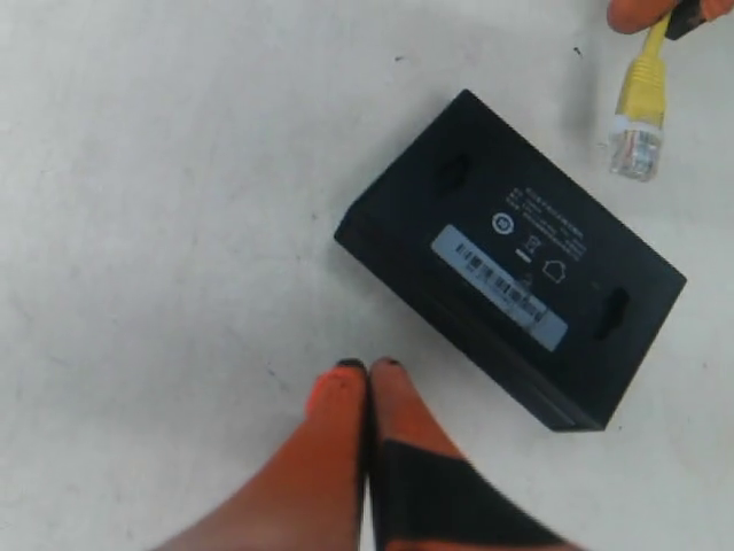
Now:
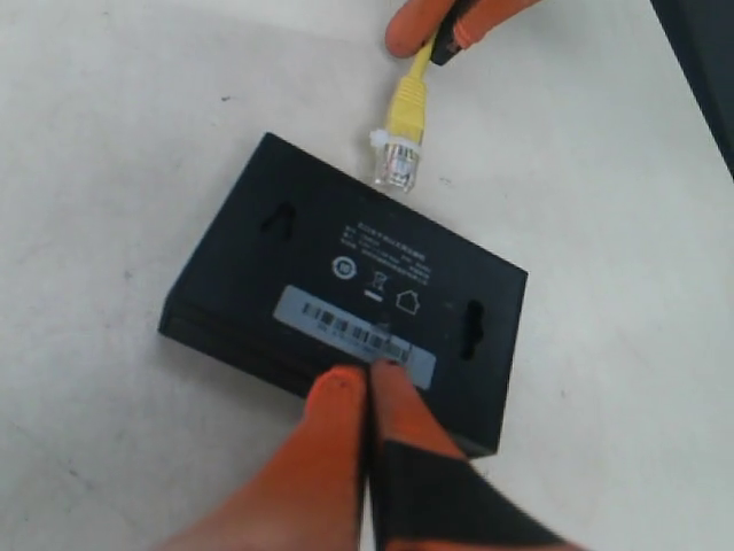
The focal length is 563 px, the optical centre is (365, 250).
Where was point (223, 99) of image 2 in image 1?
[396, 59]
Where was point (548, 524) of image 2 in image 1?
[676, 484]
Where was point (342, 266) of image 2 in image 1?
[501, 222]
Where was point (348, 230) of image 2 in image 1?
[515, 191]
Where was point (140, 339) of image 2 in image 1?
[323, 270]
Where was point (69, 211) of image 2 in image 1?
[269, 156]
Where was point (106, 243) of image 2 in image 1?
[297, 186]
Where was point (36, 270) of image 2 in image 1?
[244, 204]
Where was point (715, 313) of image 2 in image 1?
out of view
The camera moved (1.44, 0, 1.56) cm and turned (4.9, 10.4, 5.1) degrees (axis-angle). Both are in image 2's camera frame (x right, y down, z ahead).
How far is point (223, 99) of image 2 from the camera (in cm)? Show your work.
Match in image 1: (396, 59)
Lens distortion: small
With the camera's turn undone = (396, 59) rotated by (-4.9, -10.4, -5.1) degrees = (279, 112)
Parallax in x = 279 - 223 = 56 px
Pixels from centre = 279 - 365 = -86 px
Depth = (focal length * move right - pixels from centre * move ahead) / parallax = (563 * 1.44 - (-86) * 1.56) / 56 = (810.72 - (-134.16)) / 56 = 944.88 / 56 = 16.9 cm
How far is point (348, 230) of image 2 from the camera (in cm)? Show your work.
Match in image 1: (515, 191)
Lens distortion: small
With the camera's turn undone = (515, 191) rotated by (-4.9, -10.4, -5.1) degrees = (406, 232)
Parallax in x = 406 - 348 = 58 px
Pixels from centre = 406 - 365 = 41 px
Depth = (focal length * move right - pixels from centre * move ahead) / parallax = (563 * 1.44 - 41 * 1.56) / 58 = (810.72 - 63.96) / 58 = 746.76 / 58 = 12.9 cm
